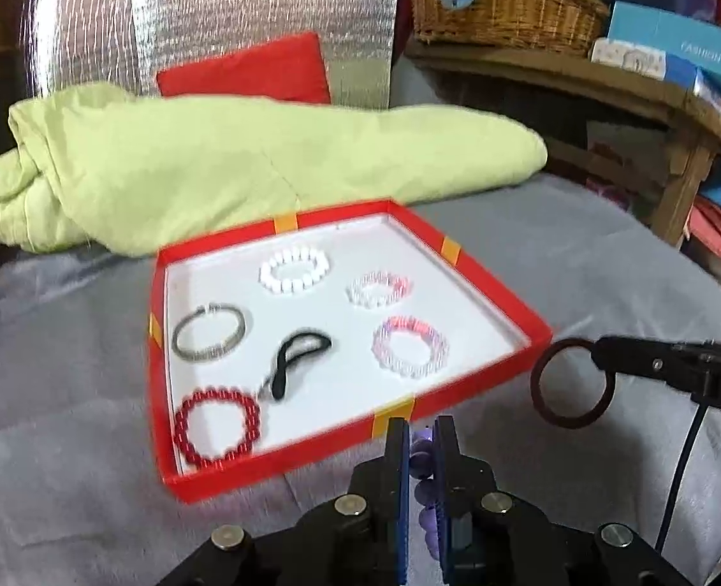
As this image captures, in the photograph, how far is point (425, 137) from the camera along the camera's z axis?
1.664 ft

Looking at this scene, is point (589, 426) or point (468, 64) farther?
point (468, 64)

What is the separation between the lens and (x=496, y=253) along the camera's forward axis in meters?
0.408

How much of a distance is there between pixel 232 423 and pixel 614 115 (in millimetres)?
1023

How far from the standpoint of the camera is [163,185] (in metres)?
0.390

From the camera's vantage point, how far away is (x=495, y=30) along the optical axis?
643mm

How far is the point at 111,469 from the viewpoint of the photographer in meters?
0.200

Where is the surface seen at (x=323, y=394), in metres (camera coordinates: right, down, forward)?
(-0.025, 0.065, 0.249)

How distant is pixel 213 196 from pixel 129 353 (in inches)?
8.18

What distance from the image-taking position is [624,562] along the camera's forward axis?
0.045 meters

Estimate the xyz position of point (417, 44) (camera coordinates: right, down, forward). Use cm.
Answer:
(13.3, -69.1, 92.0)

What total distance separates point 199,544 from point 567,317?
333 mm

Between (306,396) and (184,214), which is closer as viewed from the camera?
(306,396)

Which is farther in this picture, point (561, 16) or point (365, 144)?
point (561, 16)

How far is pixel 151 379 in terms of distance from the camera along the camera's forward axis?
229mm

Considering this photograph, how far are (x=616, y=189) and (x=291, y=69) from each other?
0.853 metres

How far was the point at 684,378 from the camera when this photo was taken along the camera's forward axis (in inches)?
4.58

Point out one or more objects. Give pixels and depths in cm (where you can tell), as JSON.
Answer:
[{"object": "white bead bracelet", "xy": [295, 268]}, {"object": "purple bead bracelet", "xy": [424, 493]}, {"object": "light green quilt", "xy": [262, 158], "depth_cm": 43.5}, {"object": "red bead bracelet", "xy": [217, 426]}, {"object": "dark ring-shaped band", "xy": [571, 384]}, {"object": "silver bangle", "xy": [209, 331]}]
